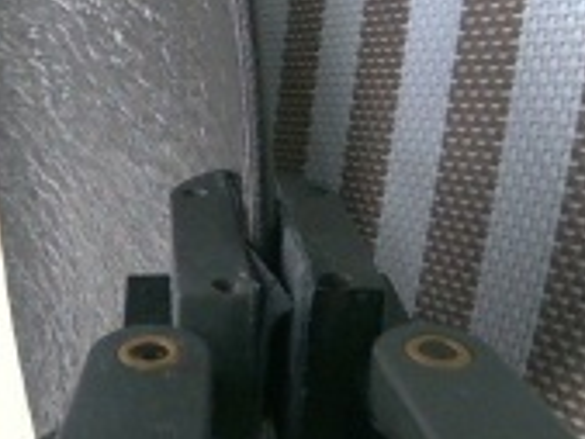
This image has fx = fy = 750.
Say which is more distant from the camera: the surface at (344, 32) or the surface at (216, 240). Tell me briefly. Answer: The farther one is the surface at (344, 32).
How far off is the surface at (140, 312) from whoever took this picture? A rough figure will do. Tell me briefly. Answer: It's 9 cm away.
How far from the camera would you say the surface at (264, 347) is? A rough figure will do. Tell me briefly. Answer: Maybe 9 cm.
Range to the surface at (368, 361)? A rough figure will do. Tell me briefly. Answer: 8 cm from the camera.
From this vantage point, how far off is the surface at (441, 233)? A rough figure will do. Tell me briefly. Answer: It's about 13 cm away.
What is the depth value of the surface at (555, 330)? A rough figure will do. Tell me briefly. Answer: Somewhere near 11 cm.
